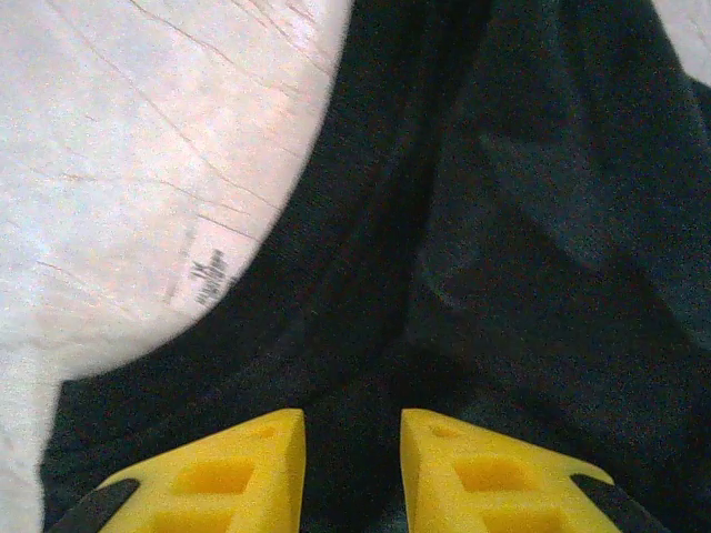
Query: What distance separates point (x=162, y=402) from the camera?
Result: about 13.2 cm
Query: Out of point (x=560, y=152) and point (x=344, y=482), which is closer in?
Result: point (x=560, y=152)
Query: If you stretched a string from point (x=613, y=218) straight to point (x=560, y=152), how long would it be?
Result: about 2.1 cm
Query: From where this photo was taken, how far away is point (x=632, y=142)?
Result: about 10.4 cm
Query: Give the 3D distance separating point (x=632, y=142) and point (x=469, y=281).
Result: about 5.1 cm
